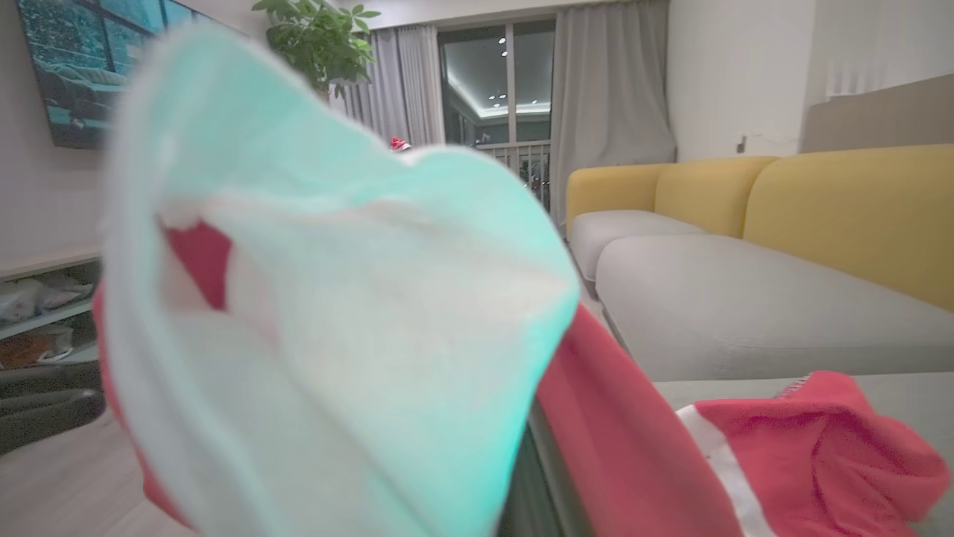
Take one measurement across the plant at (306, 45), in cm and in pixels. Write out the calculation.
Real span ≈ 68.2 cm
Opposite edges: (268, 41), (371, 53)
Apparent span = √((371 - 268)² + (53 - 41)²) = 104 px
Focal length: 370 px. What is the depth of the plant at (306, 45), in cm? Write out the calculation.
Depth = focal length × real span / apparent span = 370 × 68.2 / 104 = 242.6 cm
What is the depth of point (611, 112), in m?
3.406
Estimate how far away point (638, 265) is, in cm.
122.9
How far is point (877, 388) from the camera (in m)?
0.468
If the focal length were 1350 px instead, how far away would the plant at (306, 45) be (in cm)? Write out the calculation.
Depth = focal length × real span / apparent span = 1350 × 68.2 / 104 = 885.3 cm
